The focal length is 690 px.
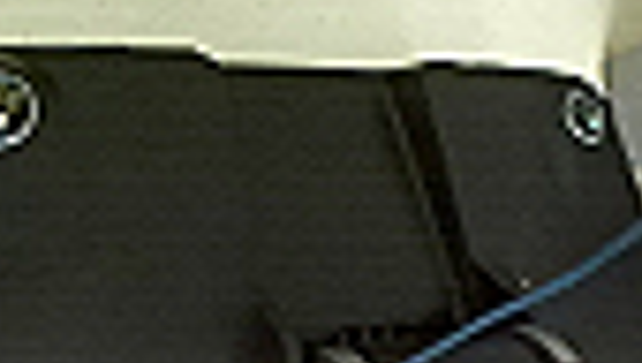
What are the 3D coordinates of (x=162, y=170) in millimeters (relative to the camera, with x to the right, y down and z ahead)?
(-113, -8, 480)

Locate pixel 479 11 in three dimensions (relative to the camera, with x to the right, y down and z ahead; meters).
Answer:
(0.240, -0.260, 1.068)

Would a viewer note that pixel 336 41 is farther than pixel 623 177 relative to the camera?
Yes

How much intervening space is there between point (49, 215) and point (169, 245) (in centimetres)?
8.2

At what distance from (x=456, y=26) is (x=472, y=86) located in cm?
42.6

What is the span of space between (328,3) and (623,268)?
1.679 ft

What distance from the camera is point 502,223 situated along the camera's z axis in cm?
60.8

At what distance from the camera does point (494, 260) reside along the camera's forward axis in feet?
1.93

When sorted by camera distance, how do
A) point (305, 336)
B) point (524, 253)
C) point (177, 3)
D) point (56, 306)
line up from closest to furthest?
point (56, 306), point (305, 336), point (524, 253), point (177, 3)

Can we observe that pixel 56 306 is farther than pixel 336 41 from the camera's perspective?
No

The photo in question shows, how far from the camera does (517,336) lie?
1.621 ft

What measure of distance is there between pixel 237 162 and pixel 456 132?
21.8 cm

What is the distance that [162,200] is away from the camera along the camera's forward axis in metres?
0.47

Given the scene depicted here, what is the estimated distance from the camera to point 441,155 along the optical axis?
607 millimetres

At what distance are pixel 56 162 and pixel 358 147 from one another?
268mm

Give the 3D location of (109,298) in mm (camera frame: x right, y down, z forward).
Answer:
(-139, 77, 440)

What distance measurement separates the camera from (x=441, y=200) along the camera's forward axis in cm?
60.5

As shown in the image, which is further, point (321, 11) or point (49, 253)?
point (321, 11)

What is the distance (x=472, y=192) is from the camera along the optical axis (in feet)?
1.98

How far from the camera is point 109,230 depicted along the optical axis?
0.45 meters

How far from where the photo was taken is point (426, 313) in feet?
1.88

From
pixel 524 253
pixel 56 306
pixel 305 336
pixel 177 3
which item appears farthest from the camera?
pixel 177 3

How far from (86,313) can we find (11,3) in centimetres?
47.2
